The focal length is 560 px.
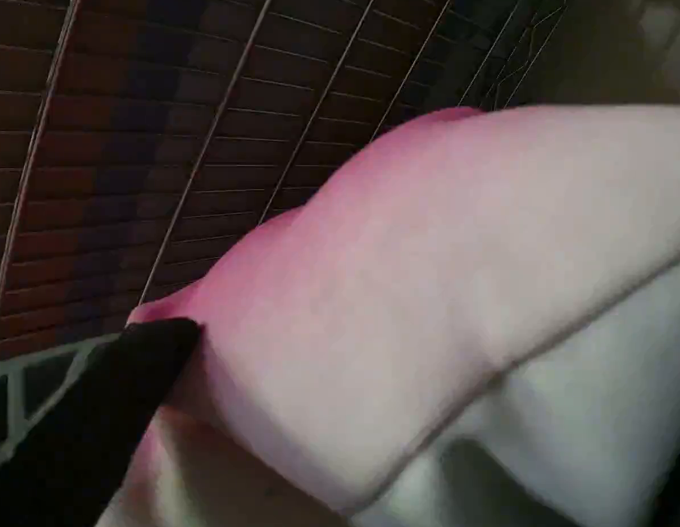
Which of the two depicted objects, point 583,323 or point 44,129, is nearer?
point 583,323

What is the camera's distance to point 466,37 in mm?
422

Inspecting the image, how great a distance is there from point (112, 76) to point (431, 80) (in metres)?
0.265

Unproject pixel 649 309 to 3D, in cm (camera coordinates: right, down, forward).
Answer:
(3.7, 0.6, 6.3)

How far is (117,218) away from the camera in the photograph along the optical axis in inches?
11.99

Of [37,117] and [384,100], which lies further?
[384,100]

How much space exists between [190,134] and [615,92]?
434 millimetres

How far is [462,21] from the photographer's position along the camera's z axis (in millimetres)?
401

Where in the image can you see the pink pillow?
(471, 263)

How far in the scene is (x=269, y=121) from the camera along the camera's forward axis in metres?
0.336

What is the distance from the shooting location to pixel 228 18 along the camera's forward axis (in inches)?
10.31

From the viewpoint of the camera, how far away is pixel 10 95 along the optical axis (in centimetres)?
21.3

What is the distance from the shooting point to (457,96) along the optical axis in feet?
1.558

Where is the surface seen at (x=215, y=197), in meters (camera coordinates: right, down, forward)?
(-0.080, -0.041, 0.351)

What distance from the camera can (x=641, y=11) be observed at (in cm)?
49.1

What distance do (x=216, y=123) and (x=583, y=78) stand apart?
0.412 metres

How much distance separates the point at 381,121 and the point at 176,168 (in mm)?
175

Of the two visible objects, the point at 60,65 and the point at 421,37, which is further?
the point at 421,37
